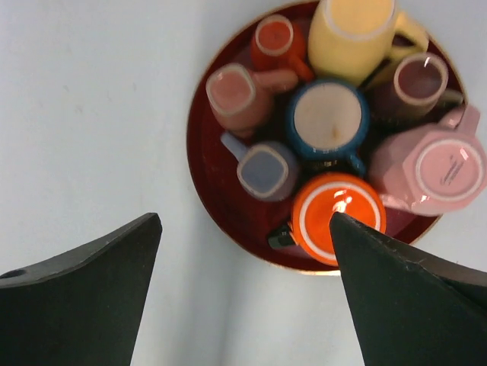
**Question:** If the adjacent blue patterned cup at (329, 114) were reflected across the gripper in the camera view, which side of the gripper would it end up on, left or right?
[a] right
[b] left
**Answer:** [b]

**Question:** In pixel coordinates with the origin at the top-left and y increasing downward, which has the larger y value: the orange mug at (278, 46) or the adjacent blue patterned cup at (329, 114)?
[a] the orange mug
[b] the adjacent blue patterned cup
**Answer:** [b]

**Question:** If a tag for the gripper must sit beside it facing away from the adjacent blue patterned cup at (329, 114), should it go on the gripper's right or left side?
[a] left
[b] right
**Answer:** [a]

